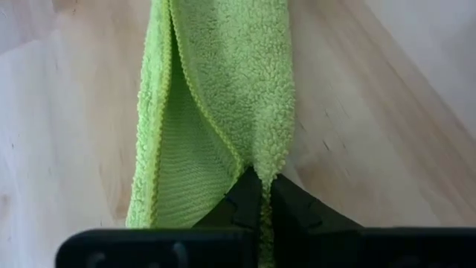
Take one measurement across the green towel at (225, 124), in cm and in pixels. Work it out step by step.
Real span ≈ 7.0 cm
Endpoints: (139, 117), (292, 131)
Span in pixels = sqrt((292 - 139)^2 + (131 - 117)^2) = 154 px
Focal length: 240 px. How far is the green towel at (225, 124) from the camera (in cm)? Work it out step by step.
Distance from the camera = focal length * real span / span in pixels = 240 * 7.0 / 154 = 10.9 cm
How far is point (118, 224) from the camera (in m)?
0.11
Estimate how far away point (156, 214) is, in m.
0.10
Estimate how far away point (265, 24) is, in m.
0.12
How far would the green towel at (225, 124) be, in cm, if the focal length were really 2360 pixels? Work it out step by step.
Distance from the camera = focal length * real span / span in pixels = 2360 * 7.0 / 154 = 107.3 cm
